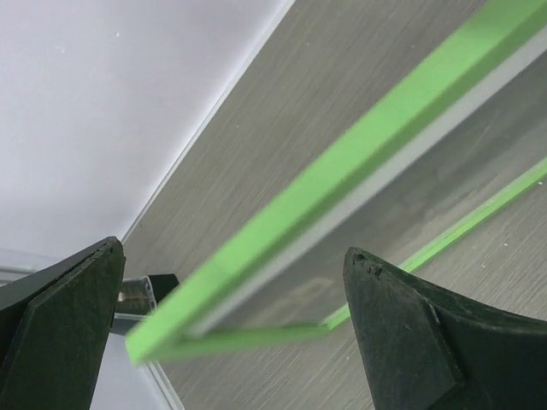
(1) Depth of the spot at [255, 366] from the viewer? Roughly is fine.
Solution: around 22 inches
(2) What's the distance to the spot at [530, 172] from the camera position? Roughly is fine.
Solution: around 17 inches
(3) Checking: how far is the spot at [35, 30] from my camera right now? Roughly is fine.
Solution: around 19 inches
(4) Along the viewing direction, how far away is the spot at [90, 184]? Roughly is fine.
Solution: around 27 inches
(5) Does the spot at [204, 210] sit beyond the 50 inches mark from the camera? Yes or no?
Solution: no
